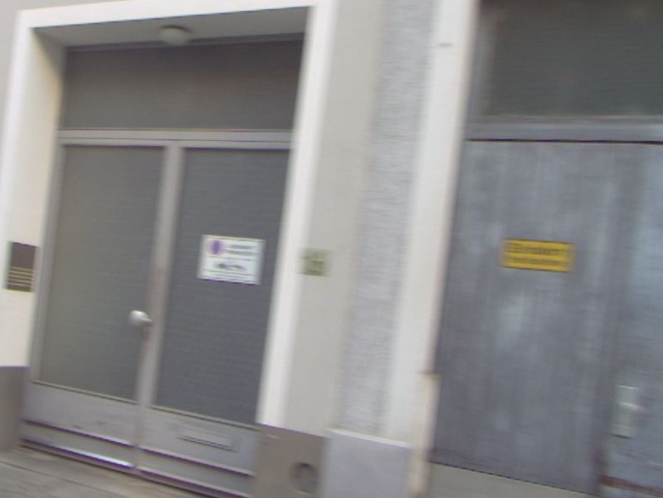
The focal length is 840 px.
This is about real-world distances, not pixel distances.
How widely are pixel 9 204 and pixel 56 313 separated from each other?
0.97 meters

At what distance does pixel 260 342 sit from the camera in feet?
18.6

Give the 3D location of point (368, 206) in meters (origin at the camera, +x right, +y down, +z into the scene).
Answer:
(0.20, -0.24, 5.10)

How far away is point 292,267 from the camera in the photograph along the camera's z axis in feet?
17.1

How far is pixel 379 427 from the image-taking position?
4.91 metres

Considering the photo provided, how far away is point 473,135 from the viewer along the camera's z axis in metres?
5.14

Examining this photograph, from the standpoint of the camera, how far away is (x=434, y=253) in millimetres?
4958

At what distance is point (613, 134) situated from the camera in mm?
4925

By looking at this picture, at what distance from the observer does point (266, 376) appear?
5685 mm

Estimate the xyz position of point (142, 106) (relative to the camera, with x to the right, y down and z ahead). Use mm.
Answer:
(-1434, -1038, 6271)

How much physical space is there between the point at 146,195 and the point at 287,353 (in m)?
1.83

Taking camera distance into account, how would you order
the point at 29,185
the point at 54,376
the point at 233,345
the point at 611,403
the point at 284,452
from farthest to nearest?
the point at 54,376 > the point at 29,185 > the point at 233,345 > the point at 284,452 > the point at 611,403

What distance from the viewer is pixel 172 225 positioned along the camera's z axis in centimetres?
604

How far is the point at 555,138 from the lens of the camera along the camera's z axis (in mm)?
4985

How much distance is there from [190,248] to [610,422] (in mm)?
2891

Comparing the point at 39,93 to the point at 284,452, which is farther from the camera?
the point at 39,93

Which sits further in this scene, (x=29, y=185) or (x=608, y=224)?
(x=29, y=185)

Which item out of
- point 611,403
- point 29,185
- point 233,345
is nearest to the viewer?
point 611,403

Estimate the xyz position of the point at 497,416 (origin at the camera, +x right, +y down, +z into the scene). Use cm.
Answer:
(91, 92, 493)

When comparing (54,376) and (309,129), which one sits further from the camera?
(54,376)

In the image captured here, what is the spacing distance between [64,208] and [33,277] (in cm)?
62

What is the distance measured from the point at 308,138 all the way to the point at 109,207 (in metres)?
1.90

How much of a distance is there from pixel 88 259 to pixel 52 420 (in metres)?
1.25
